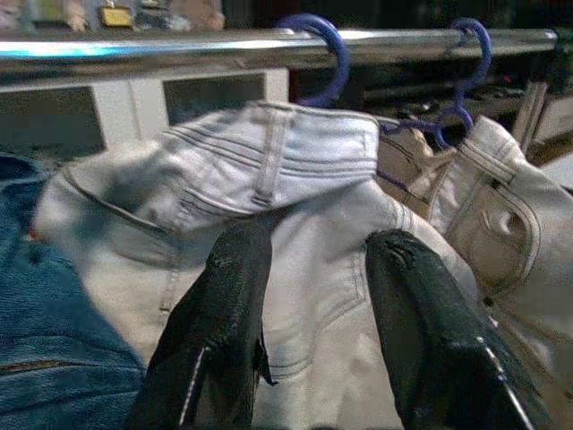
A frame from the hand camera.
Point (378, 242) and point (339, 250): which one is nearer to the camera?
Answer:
point (378, 242)
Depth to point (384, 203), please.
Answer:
around 21.6 centimeters
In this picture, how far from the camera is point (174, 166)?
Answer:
around 20.9 centimeters
